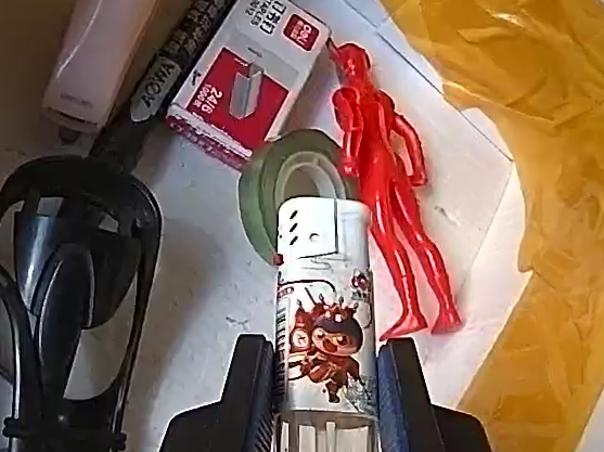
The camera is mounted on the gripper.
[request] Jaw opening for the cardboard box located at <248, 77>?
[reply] 37mm
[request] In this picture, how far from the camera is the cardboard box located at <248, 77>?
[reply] 234mm
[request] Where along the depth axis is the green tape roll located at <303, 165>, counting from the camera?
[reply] 228mm
